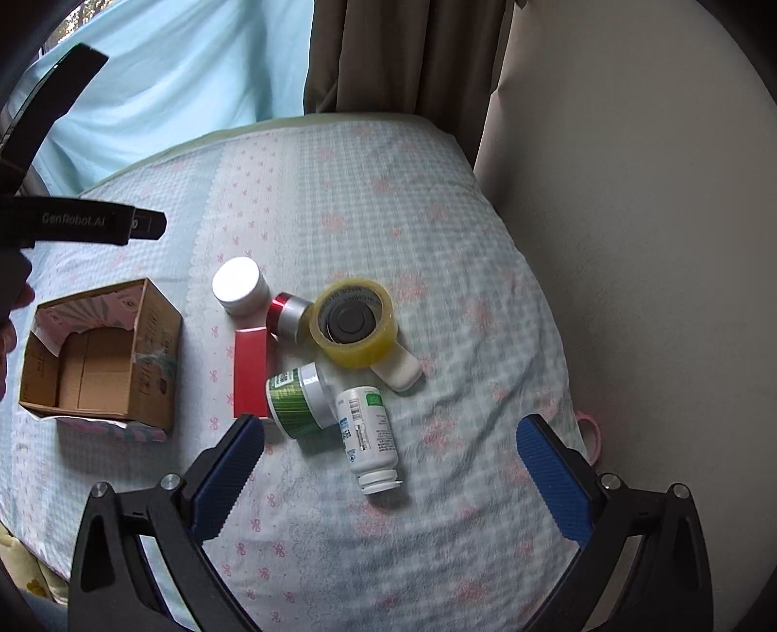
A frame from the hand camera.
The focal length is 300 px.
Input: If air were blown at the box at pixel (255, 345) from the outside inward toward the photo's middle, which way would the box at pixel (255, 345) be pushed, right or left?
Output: right
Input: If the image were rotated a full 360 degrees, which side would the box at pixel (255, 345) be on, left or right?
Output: left
